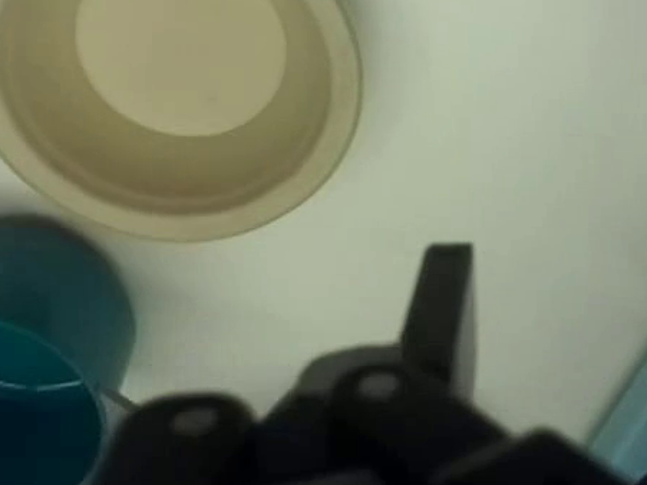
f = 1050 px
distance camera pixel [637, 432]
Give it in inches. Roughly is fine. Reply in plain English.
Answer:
As far as I can tell, pixel [637, 432] is 21 inches from the camera.
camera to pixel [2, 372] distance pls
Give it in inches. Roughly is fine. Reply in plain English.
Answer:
Measured from the camera, pixel [2, 372] is 23 inches away.
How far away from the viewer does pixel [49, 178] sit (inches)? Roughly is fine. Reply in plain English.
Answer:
Pixel [49, 178] is at a depth of 19 inches.
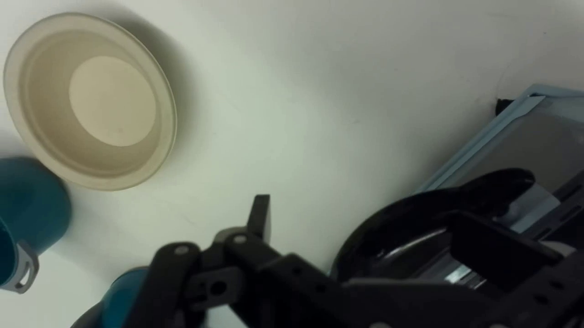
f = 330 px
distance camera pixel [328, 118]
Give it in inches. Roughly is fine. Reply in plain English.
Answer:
As far as I can tell, pixel [328, 118] is 13 inches from the camera.
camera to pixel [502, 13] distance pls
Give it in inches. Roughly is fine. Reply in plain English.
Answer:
Measured from the camera, pixel [502, 13] is 11 inches away.
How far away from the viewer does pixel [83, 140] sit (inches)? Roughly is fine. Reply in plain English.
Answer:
Pixel [83, 140] is at a depth of 13 inches.
